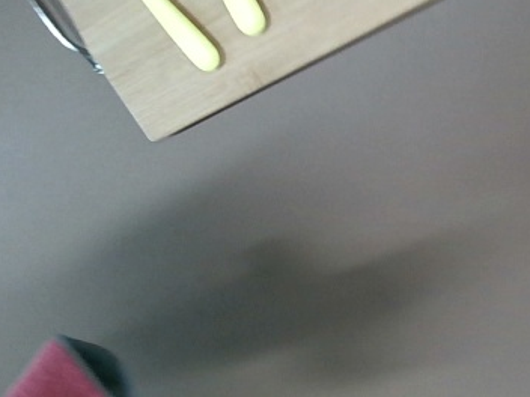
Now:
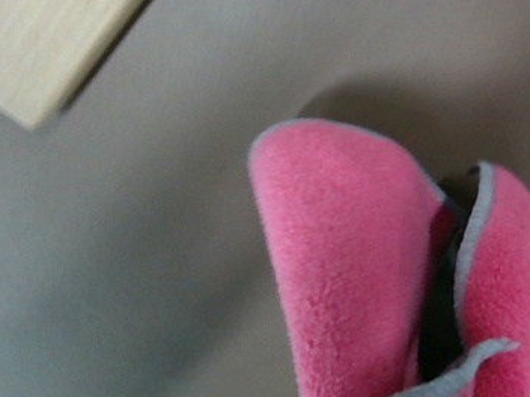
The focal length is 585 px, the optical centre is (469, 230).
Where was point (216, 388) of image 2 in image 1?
[188, 321]
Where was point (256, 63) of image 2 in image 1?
[283, 151]
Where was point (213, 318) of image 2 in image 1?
[205, 276]
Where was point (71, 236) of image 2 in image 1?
[144, 201]
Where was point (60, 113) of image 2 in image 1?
[169, 137]
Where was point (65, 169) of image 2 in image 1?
[158, 165]
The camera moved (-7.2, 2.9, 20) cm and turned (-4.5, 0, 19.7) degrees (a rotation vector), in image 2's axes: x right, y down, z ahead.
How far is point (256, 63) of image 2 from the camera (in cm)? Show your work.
Same point in image 1: (283, 151)
Lens distortion: small
Without the rotation = (283, 151) rotated by (4.5, 0, -19.7) degrees = (258, 173)
Parallax in y = 173 − 63 = 110 px
Pixels from centre = 173 − 230 = -57 px
Depth = (focal length × move down − pixels from centre × move ahead) ÷ parallax = (585 × 2.9 − (-57) × 20) ÷ 110 = (1696.5 − (-1140)) ÷ 110 = 2836.5 ÷ 110 = 25.8 cm
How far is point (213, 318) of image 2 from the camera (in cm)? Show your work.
Same point in image 1: (205, 276)
Lens distortion: small
Without the rotation = (205, 276) rotated by (4.5, 0, -19.7) degrees = (230, 316)
Parallax in x = 230 − 213 = 17 px
Pixels from centre = 230 − 469 = -239 px
Depth = (focal length × move right − pixels from centre × move ahead) ÷ parallax = (585 × (-7.2) − (-239) × 20) ÷ 17 = (-4212 − (-4780)) ÷ 17 = 568 ÷ 17 = 33.4 cm
